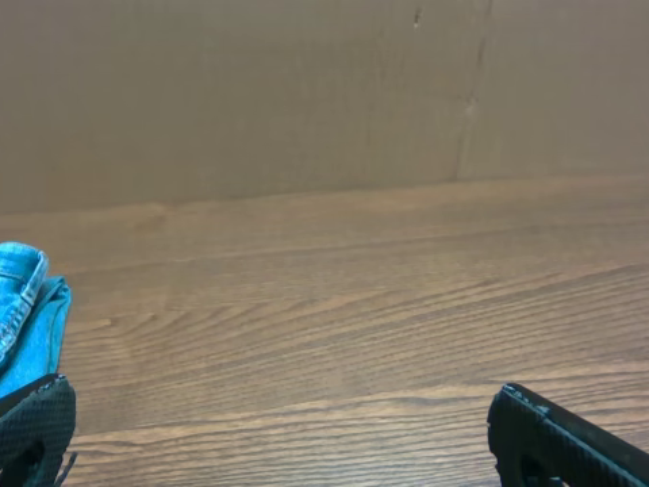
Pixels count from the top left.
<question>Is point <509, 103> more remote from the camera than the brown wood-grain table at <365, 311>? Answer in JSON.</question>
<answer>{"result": true}</answer>
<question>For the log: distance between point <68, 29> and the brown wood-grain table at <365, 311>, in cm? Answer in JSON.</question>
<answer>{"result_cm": 44.1}</answer>
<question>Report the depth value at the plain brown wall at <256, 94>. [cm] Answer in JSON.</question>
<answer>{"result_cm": 54.7}</answer>
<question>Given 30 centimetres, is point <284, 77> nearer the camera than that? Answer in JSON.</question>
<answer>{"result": false}</answer>
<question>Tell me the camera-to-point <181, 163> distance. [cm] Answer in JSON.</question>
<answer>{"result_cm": 56.7}</answer>
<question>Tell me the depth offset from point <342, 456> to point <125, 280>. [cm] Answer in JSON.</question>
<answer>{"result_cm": 15.5}</answer>
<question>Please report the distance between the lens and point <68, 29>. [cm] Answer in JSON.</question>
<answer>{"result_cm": 45.9}</answer>
